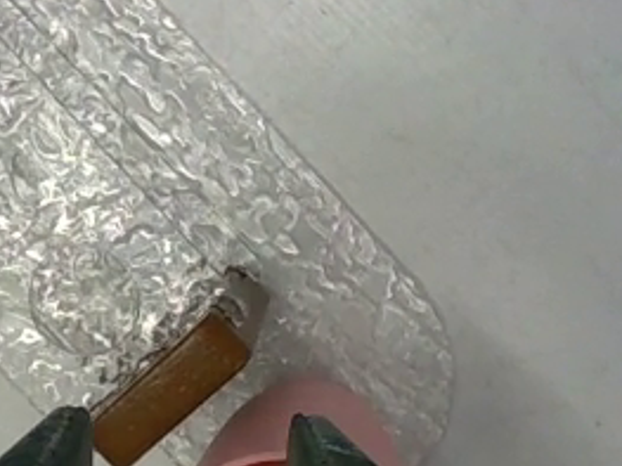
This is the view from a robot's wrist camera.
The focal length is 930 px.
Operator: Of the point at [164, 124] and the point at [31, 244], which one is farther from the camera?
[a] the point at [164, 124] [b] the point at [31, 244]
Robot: a
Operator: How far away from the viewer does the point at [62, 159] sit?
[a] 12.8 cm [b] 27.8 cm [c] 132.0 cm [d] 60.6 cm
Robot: b
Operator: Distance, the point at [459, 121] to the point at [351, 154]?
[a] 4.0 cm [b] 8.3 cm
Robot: a
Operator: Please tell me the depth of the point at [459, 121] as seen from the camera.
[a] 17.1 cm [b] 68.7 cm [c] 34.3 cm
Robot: c
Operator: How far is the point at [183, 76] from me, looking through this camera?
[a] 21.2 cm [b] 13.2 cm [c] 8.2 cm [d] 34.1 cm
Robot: d
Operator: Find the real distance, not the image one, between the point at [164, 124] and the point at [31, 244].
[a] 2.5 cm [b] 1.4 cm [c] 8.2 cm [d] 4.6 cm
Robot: c
